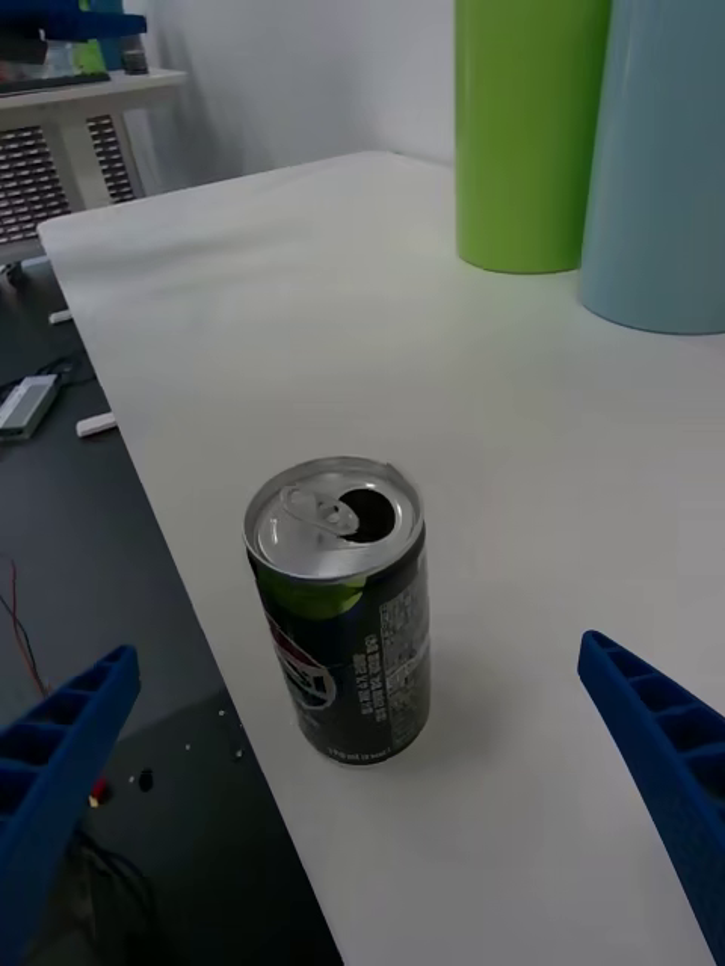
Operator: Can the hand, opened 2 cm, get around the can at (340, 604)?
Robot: No
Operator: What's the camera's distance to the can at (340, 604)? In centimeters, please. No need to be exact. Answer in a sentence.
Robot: From the viewpoint of this photo, the can at (340, 604) is 16 cm away.
